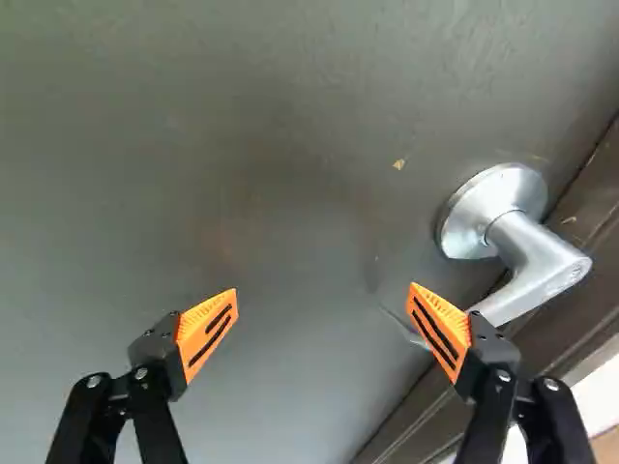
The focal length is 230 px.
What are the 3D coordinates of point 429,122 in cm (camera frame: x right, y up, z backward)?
(7.2, 7.6, -14.5)

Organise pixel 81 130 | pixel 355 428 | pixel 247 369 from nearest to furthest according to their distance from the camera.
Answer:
pixel 81 130
pixel 247 369
pixel 355 428

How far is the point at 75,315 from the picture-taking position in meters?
0.198

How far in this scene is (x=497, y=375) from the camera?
0.103m

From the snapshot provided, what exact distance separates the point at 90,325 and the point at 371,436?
503 millimetres

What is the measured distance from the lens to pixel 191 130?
0.136 m

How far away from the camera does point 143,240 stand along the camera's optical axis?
0.170 meters

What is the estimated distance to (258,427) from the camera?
0.355 m

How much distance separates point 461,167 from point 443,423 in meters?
0.335

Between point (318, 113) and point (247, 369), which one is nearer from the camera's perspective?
point (318, 113)

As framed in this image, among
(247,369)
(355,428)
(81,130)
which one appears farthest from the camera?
(355,428)

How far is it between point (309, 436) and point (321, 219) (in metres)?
0.427

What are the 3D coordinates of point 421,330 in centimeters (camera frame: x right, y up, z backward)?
(7.5, -6.4, -16.5)

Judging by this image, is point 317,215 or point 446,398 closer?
point 317,215

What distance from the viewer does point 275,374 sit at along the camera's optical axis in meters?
0.280

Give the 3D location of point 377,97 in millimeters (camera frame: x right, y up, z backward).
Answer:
(36, 85, -135)

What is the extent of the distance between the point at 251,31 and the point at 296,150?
6.1 centimetres

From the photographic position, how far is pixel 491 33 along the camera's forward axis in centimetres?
12.4

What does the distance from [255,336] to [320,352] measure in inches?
3.11

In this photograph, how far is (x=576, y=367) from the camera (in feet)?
0.578

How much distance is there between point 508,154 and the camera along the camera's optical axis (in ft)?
0.531

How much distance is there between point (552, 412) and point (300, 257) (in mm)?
161

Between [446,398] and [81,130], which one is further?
[446,398]
